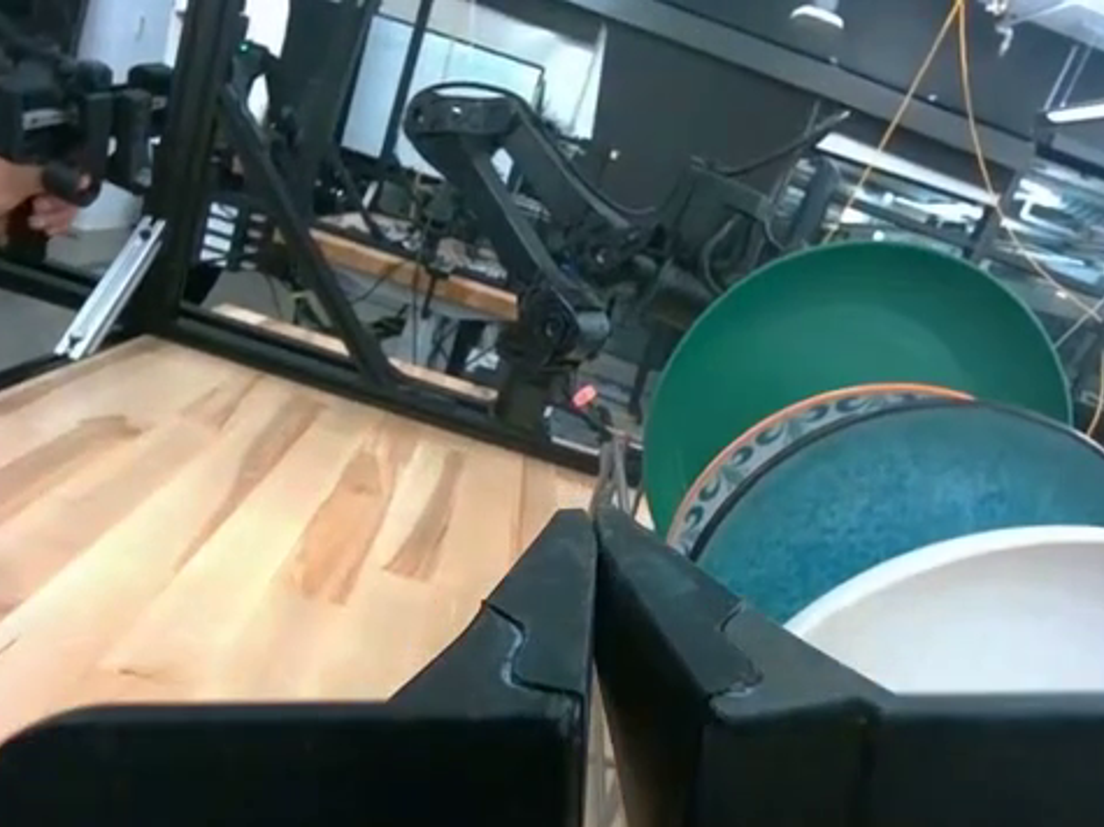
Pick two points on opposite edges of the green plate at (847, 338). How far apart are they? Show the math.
Real size ≈ 21.6 cm
Edges: (646, 410), (1029, 311)
Size in pixels = √((1029 - 646)² + (410 - 311)²) = 396 px
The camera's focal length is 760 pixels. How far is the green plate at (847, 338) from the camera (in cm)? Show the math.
Distance from the camera = focal length · real size / size in pixels = 760 · 21.6 / 396 = 41.5 cm
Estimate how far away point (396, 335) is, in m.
2.01
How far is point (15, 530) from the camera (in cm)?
37.5
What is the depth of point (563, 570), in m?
0.08
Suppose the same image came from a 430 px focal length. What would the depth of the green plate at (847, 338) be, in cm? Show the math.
Distance from the camera = focal length · real size / size in pixels = 430 · 21.6 / 396 = 23.5 cm
